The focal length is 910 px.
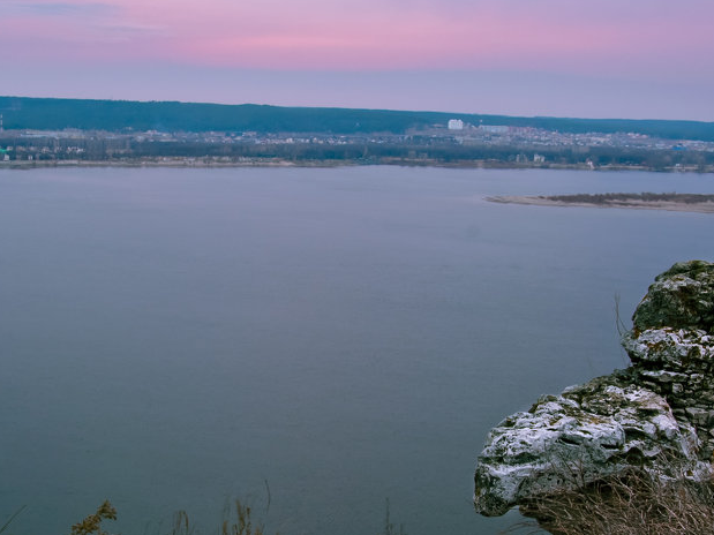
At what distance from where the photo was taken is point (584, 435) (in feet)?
15.2

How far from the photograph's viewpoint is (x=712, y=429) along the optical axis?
5050 millimetres

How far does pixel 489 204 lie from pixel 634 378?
4320cm

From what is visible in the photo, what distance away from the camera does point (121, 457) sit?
10726 millimetres

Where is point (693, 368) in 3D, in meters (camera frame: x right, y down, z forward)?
(1.89, 0.57, 5.23)

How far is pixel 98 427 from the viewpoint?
1177 cm

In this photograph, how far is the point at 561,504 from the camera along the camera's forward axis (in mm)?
4485

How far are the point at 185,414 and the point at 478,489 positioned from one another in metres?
8.48

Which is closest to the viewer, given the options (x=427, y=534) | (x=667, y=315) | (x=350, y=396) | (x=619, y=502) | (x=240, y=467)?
(x=619, y=502)

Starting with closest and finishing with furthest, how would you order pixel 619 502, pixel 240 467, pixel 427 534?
pixel 619 502 < pixel 427 534 < pixel 240 467

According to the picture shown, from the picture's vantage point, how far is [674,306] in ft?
18.2

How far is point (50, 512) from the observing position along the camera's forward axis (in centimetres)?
889

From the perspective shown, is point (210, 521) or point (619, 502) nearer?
point (619, 502)

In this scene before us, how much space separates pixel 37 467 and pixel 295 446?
125 inches

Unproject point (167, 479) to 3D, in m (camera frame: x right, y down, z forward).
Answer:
(-2.15, 2.40, 10.10)

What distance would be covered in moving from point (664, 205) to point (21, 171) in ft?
143

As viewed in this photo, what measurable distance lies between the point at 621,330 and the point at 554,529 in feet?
6.41

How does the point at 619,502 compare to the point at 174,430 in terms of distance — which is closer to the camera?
the point at 619,502

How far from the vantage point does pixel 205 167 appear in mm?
75625

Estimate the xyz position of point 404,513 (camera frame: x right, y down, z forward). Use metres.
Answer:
(0.48, 2.52, 9.25)

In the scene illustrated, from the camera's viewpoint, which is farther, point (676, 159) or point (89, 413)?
point (676, 159)

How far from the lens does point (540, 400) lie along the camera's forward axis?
514 centimetres

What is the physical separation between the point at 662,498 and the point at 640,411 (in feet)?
4.16
